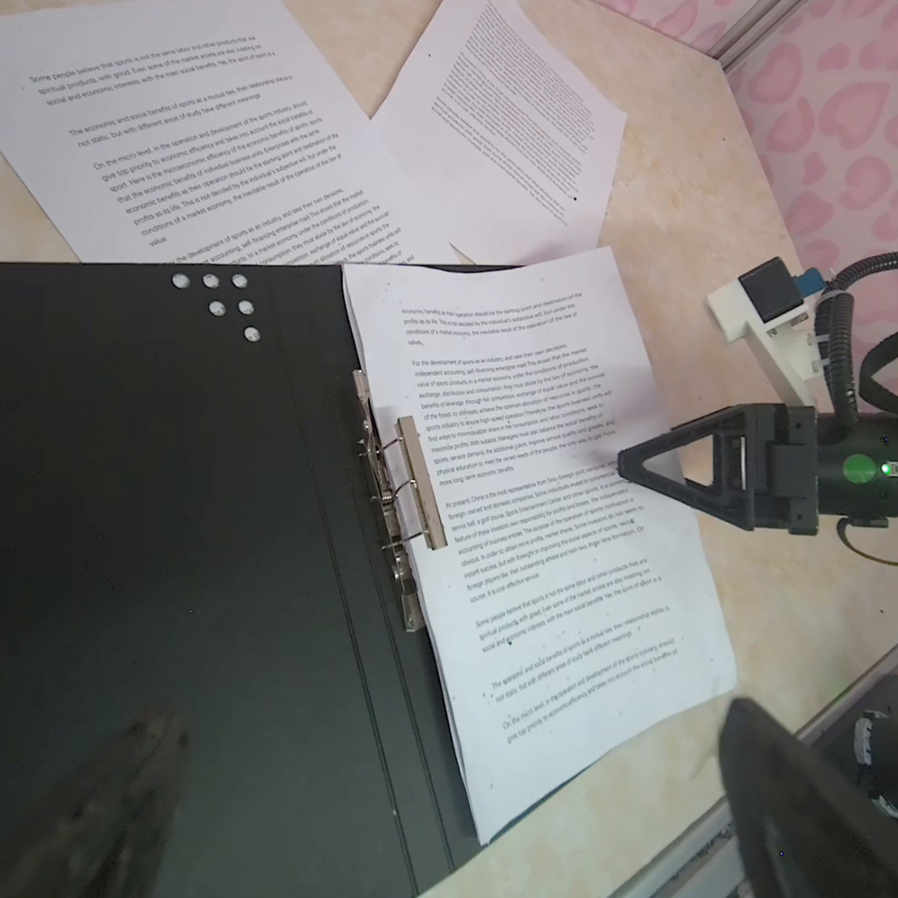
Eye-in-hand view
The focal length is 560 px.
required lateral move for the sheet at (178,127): left
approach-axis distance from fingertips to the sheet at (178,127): 0.29 meters
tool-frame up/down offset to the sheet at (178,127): up: 0.08 meters
